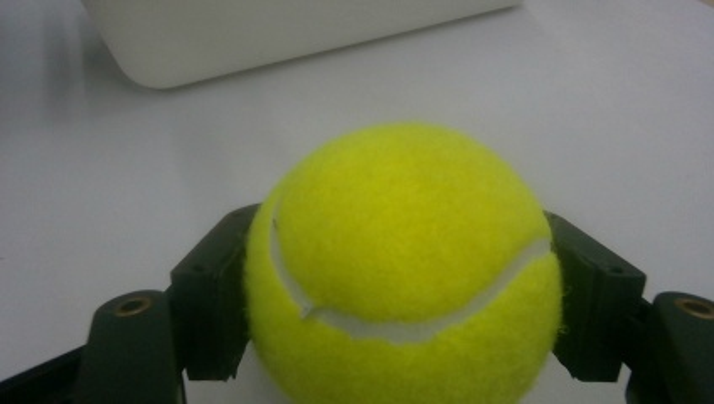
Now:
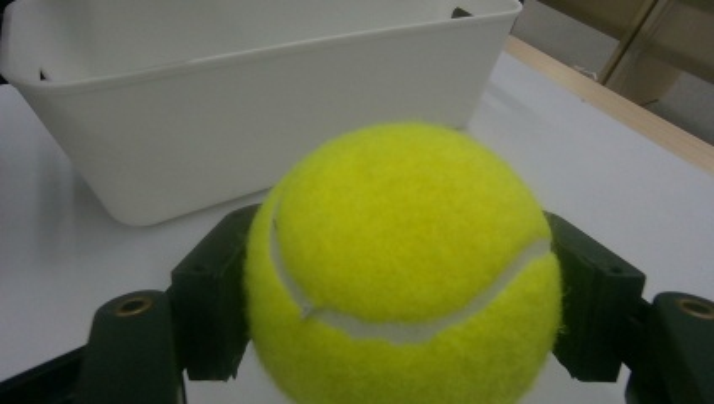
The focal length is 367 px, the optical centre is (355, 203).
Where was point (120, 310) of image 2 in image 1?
on the gripper
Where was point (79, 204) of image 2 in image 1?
[91, 70]
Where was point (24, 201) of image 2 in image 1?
[30, 65]
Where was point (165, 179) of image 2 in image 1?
[183, 20]
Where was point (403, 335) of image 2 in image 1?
moved
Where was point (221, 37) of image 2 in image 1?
out of view
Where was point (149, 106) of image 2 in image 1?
out of view
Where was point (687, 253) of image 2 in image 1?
out of view
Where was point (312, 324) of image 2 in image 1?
moved
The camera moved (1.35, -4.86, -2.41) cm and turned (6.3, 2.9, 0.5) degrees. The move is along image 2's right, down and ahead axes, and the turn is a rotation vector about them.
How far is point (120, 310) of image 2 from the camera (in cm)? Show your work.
Match in image 1: it moves with the camera, so can't triangulate
Depth ~ 6.2 cm
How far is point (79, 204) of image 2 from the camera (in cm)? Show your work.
Match in image 1: (91, 70)
Lens distortion: small
Corrected for the turn = (91, 70) rotated by (-6.3, -2.9, -0.5) degrees = (70, 112)
Parallax in y = 112 - 204 = -92 px
Pixels from centre = 112 - 203 = -91 px
Depth = (focal length * move down - pixels from centre * move ahead) / parallax = (367 * (-4.86) - (-91) * (-2.41)) / (-92) = (-1783.62 - 219.31) / (-92) = -2002.93 / (-92) = 21.8 cm
